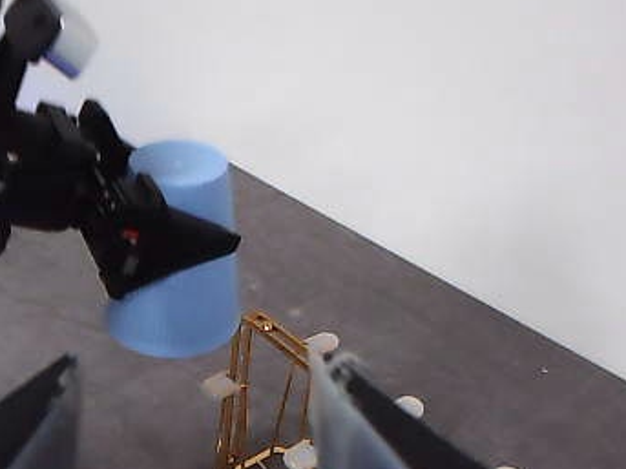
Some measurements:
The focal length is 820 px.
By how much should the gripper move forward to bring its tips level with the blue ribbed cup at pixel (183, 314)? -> about 31.2 centimetres
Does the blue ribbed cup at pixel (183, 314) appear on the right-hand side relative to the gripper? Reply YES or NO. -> NO
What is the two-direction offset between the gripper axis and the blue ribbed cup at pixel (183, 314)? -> 1.6 centimetres to the left / 15.0 centimetres down
